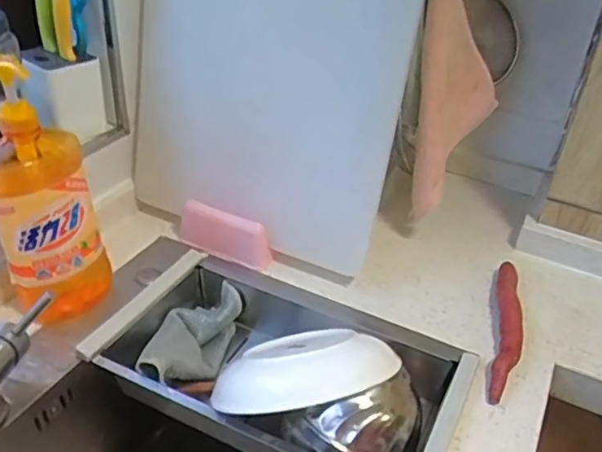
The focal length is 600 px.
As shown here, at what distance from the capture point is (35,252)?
624mm

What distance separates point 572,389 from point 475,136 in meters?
0.46

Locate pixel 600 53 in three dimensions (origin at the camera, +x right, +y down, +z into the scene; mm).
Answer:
(348, -200, 689)

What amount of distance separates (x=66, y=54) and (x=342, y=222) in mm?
752

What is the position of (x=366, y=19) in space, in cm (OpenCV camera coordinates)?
(9.6, -30.2, 88.1)

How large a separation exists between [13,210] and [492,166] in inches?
29.54

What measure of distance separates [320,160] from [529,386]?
2.345 feet

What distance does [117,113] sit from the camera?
81.0 cm

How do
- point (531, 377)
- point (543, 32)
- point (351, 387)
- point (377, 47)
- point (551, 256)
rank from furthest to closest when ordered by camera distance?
point (543, 32) > point (377, 47) > point (551, 256) > point (531, 377) > point (351, 387)

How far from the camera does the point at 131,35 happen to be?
30.31 inches

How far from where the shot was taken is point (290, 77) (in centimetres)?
107.6

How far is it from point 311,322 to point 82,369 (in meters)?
0.26

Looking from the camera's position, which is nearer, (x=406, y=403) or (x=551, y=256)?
(x=406, y=403)

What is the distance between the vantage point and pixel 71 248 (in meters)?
0.65

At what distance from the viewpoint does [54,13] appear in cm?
71.0

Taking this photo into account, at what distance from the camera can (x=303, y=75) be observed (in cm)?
105.9

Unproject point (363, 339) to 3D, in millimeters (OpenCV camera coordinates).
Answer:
(64, 117, 616)

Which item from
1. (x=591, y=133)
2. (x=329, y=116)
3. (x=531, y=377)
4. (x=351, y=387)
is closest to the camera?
(x=351, y=387)

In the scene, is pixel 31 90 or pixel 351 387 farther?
pixel 31 90

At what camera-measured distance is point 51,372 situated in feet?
1.99

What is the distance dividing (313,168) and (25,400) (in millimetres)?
806

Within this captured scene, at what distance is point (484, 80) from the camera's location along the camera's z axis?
849mm

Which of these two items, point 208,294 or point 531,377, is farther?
point 208,294
